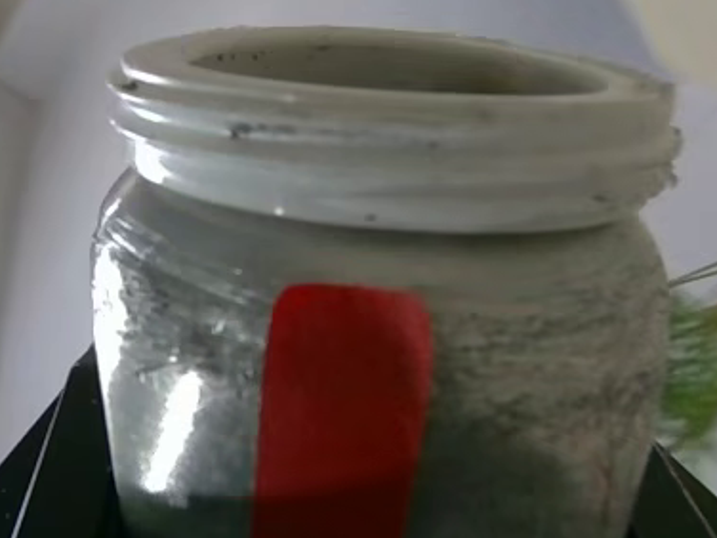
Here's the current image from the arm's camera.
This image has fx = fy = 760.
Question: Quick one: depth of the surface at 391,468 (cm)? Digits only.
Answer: 5.6

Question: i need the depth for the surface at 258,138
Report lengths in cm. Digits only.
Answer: 5.5

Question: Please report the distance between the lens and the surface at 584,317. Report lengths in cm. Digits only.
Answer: 5.9

